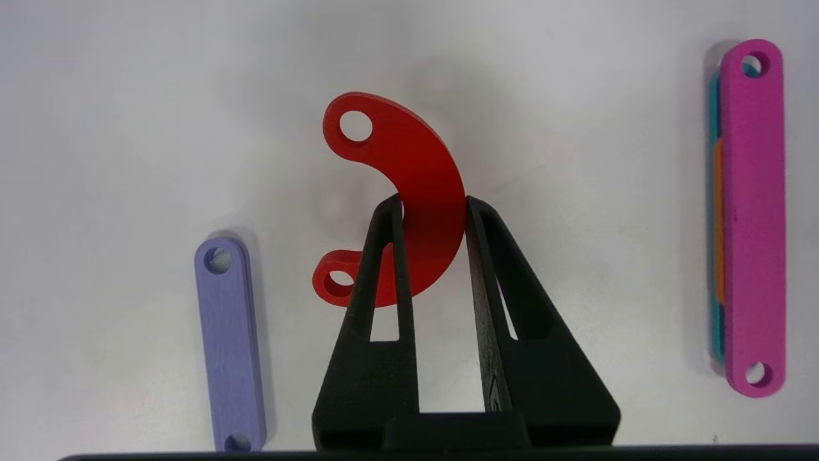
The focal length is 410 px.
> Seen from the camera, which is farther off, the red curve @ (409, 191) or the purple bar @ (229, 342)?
the purple bar
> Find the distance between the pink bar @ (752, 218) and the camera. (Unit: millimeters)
149 millimeters
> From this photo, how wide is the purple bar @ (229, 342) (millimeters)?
20 millimeters
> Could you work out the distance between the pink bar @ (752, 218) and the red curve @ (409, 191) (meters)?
0.128 meters
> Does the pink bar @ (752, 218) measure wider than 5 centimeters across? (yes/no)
no
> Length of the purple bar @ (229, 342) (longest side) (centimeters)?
7.8 centimeters
